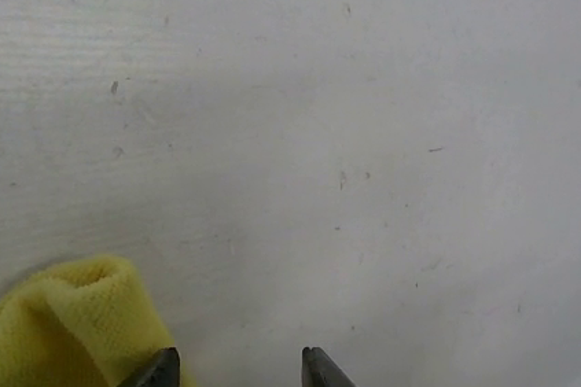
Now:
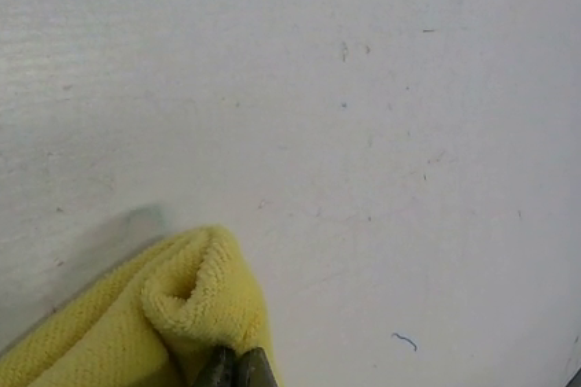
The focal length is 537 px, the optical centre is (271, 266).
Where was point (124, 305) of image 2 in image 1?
moved
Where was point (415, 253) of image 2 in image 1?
[398, 354]
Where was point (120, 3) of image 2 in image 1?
[125, 166]
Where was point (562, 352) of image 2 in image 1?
out of view
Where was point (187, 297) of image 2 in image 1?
moved
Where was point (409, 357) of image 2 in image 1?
out of view
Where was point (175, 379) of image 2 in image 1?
moved
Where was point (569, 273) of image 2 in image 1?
[571, 360]
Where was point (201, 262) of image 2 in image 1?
moved
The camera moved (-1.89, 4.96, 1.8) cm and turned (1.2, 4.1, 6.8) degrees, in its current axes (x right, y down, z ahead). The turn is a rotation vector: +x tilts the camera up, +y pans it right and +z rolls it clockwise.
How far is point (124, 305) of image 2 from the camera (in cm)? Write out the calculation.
Same point in image 1: it moved, so can't triangulate
Depth ≈ 13.7 cm
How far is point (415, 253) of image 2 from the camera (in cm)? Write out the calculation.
Same point in image 1: (398, 354)
Lens distortion: small
Without the rotation = (398, 354) rotated by (-1.2, -4.1, -6.8) degrees = (368, 351)
Parallax in y = 351 - 253 = 98 px
Pixels from centre = 351 - 266 = 85 px
Depth = (focal length · move down - pixels from centre · move ahead) / parallax = (537 · 4.96 - 85 · 1.8) / 98 = (2663.52 - 153) / 98 = 2510.52 / 98 = 25.6 cm
